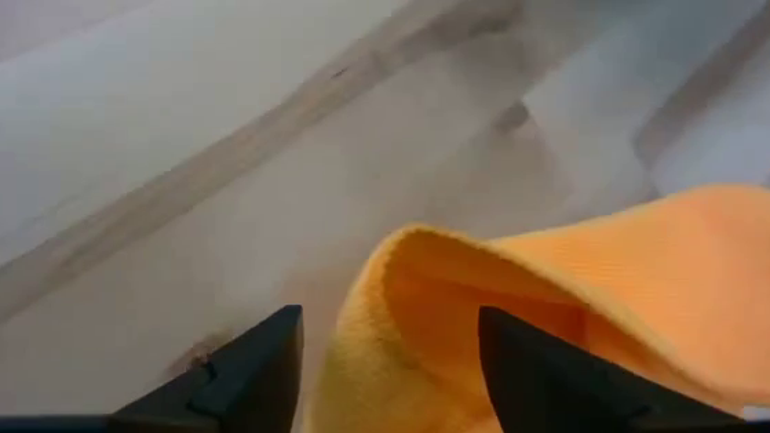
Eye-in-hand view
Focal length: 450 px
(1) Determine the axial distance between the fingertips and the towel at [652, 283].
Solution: About 3.5 cm.
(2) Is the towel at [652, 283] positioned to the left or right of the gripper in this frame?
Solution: Right.
